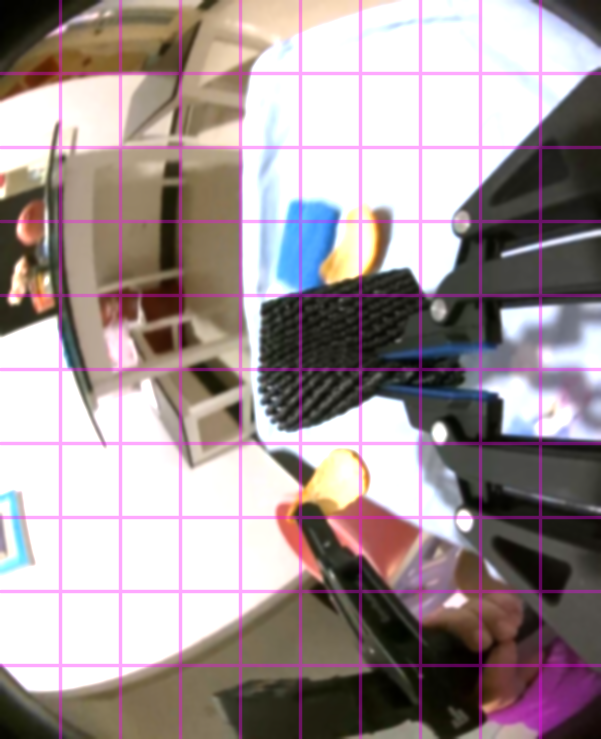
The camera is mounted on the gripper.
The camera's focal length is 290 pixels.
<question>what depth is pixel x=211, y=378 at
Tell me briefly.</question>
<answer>That's 66 inches.</answer>
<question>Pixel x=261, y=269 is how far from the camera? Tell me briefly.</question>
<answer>I'd say 11 inches.</answer>
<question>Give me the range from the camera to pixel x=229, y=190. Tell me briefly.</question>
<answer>Its depth is about 42 inches.</answer>
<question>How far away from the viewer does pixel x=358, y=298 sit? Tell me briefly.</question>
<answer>I'd say 5 inches.</answer>
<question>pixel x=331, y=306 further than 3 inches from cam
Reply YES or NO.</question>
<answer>YES</answer>
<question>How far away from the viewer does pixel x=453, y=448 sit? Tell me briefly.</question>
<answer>Approximately 3 inches.</answer>
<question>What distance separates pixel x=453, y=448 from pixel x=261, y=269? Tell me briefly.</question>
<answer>Around 10 inches.</answer>
